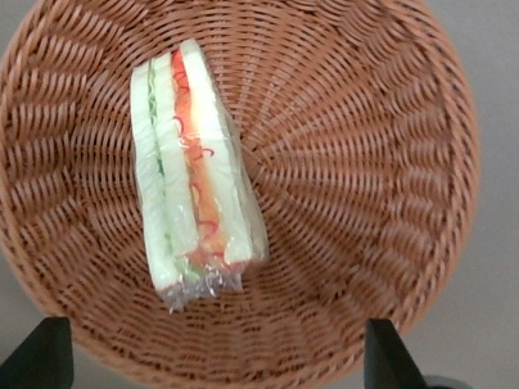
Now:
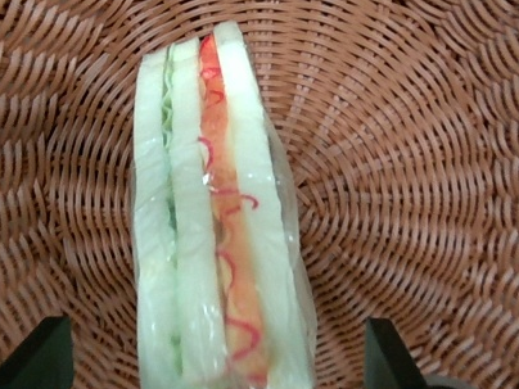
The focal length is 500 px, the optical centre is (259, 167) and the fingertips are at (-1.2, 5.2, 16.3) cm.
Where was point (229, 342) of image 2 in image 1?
[199, 232]
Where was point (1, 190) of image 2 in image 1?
[42, 174]
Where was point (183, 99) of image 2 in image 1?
[162, 94]
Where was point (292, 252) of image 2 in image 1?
[236, 178]
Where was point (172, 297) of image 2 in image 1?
[163, 210]
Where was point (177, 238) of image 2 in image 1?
[164, 177]
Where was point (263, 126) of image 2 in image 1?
[216, 105]
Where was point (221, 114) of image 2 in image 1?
[187, 100]
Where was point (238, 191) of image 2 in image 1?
[201, 146]
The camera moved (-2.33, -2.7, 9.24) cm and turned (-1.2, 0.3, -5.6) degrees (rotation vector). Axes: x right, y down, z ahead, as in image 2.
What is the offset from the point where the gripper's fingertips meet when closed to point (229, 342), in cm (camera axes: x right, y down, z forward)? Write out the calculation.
Match in image 1: (199, 232)
Lens distortion: small
With the camera's turn undone = (199, 232) rotated by (1.2, -0.3, 5.6) degrees = (191, 215)
Shift in y = 215 - 342 = -127 px
Pixels from centre = 215 - 167 = 48 px
Depth = (focal length × move down - pixels from centre × move ahead) / shift = (500 × (-2.7) - 48 × 9.24) / (-127) = (-1350 - 443.52) / (-127) = -1793.52 / (-127) = 14.1 cm
Right of the camera = (x - centre x) × depth / focal length = (229 - 259) × 14.1 / 500 = -0.8 cm
Down from the camera = (y - centre y) × depth / focal length = (342 - 167) × 14.1 / 500 = 4.9 cm
From the fingertips = (right, down, depth) - fingertips = (-0.8, 4.9, 14.1) - (-1.2, 5.2, 16.3) = (0.4, -0.3, -2.2) cm
Would closing now pinch that exact spot? yes
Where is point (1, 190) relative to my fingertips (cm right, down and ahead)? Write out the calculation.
Match in image 1: (42, 174)
Lens distortion: small
With the camera's turn undone = (42, 174) rotated by (1.2, -0.3, 5.6) degrees = (40, 142)
Shift in y = 142 - 190 = -48 px
Pixels from centre = 142 - 167 = -25 px
Depth = (focal length × move down - pixels from centre × move ahead) / shift = (500 × (-2.7) - (-25) × 9.24) / (-48) = (-1350 - (-231)) / (-48) = -1119 / (-48) = 23.3 cm
Right of the camera = (x - centre x) × depth / focal length = (1 - 259) × 23.3 / 500 = -12.0 cm
Down from the camera = (y - centre y) × depth / focal length = (190 - 167) × 23.3 / 500 = 1.1 cm
From the fingertips = (right, down, depth) - fingertips = (-12.0, 1.1, 23.3) - (-1.2, 5.2, 16.3) = (-10.8, -4.1, 7.0) cm
Would closing now pinch that exact spot? no
